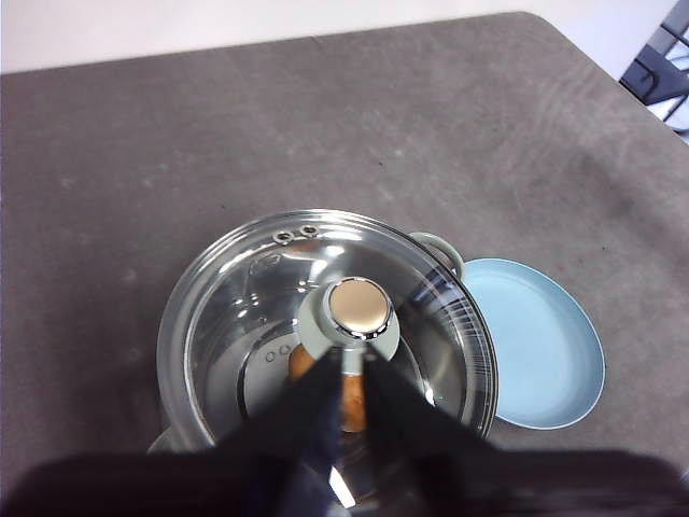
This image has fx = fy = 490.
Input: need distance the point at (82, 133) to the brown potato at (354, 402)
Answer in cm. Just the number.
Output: 47.7
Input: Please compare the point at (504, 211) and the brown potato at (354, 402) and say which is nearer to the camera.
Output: brown potato at (354, 402)
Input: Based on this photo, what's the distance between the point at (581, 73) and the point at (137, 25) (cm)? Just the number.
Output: 76.5
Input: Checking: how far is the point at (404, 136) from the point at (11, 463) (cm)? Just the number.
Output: 58.2
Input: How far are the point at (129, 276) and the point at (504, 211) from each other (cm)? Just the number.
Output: 47.0
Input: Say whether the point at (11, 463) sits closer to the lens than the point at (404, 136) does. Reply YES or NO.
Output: YES
